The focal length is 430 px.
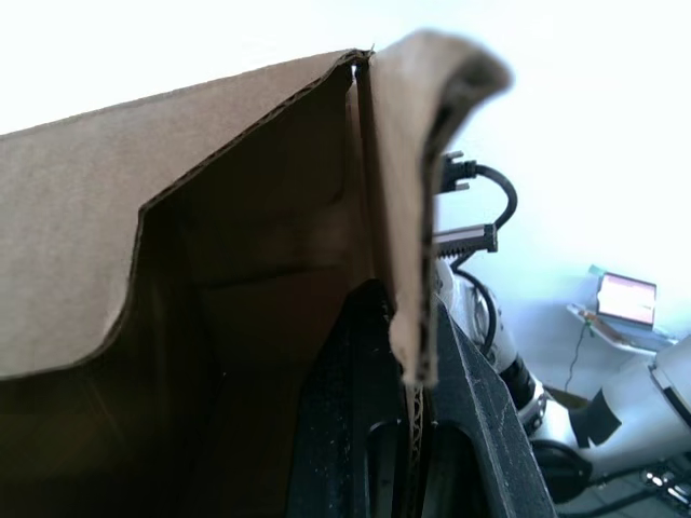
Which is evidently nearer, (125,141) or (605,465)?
(125,141)

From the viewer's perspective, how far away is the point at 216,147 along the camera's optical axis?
5.7cm

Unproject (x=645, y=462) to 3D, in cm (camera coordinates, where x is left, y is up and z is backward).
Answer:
(-22.5, -15.2, -31.3)

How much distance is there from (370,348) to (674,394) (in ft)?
1.077

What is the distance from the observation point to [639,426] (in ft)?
1.008

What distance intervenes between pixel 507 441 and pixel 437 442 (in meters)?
0.010

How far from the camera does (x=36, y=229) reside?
0.057m

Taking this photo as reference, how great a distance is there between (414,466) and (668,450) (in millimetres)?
345

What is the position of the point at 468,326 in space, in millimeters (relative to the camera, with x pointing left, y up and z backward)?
(-92, -50, -313)

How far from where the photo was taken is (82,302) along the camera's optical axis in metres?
0.052

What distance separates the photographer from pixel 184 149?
5.7 cm

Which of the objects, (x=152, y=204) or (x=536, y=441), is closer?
(x=152, y=204)

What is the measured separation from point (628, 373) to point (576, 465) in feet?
0.277

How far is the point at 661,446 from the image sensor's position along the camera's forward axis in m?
0.303

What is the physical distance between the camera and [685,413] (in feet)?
0.945

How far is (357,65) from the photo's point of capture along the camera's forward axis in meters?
0.070

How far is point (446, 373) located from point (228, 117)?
0.164ft

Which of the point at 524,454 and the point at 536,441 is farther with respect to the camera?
the point at 536,441

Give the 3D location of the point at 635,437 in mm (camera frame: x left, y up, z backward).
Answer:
(-216, -133, -310)

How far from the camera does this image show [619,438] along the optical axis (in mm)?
317
